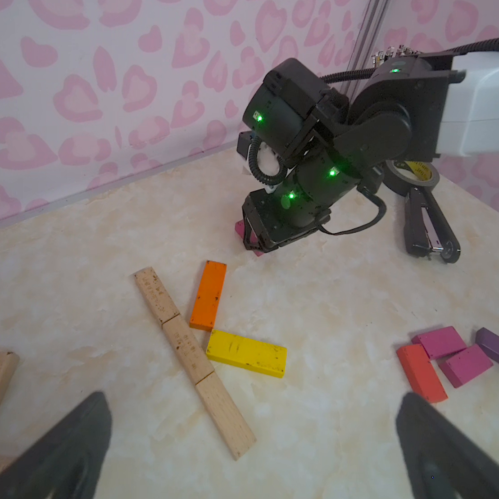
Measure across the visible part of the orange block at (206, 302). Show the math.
Real span ≈ 8.7 cm
Opposite edges: (200, 329), (217, 262)
Span in the image = √((217 - 200)² + (329 - 262)²) = 69 px
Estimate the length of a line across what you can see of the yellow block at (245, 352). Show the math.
Real span ≈ 9.0 cm
Opposite edges: (208, 343), (285, 363)
Span in the image = √((285 - 208)² + (363 - 343)²) = 80 px
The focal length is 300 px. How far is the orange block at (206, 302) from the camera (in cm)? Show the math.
Depth = focal length × real span / span in the image = 300 × 8.7 / 69 = 37.8 cm
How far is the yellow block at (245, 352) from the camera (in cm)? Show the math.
Depth = focal length × real span / span in the image = 300 × 9.0 / 80 = 33.8 cm
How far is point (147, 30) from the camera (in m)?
0.427
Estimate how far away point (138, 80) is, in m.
0.459
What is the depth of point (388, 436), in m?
0.322
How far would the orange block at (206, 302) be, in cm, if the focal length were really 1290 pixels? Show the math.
Depth = focal length × real span / span in the image = 1290 × 8.7 / 69 = 162.7 cm
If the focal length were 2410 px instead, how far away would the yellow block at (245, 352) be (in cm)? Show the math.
Depth = focal length × real span / span in the image = 2410 × 9.0 / 80 = 271.1 cm
